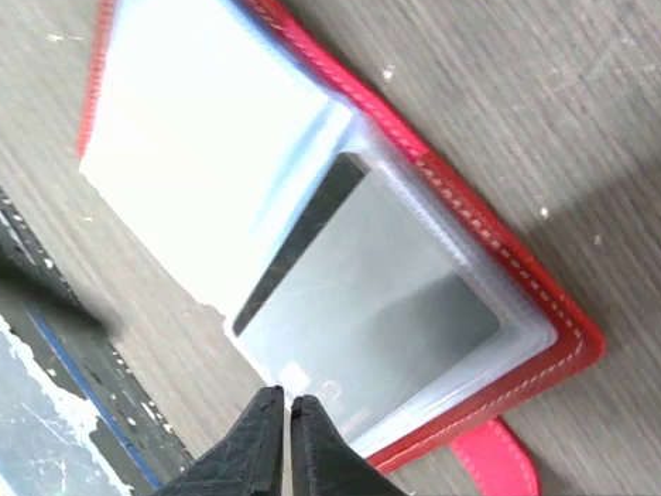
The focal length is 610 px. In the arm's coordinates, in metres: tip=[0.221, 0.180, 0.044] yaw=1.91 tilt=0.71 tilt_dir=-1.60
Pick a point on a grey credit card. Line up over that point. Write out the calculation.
Grey credit card: pixel (360, 320)
Going straight down, the gripper lands at: (352, 347)
Error right in the image ≈ 0.001 m
Error up in the image ≈ 0.010 m
Image right, in the arm's axes = (cos(yaw), sin(yaw)) = (cos(1.91), sin(1.91)) = (-0.333, 0.943)
Image up, in the arm's axes = (-sin(yaw), cos(yaw)) = (-0.943, -0.333)
Move = error right × image right + error up × image up = 0.001 × (-0.333, 0.943) + 0.010 × (-0.943, -0.333) = (-0.010, -0.002) m
Target = tip + move = (0.221, 0.180) + (-0.010, -0.002) = (0.211, 0.178) m
Length of the move = √((-0.010)² + (-0.002)²) = 0.010 m
Lined up already (within 0.02 m)? 0.010 < 0.02, so yes
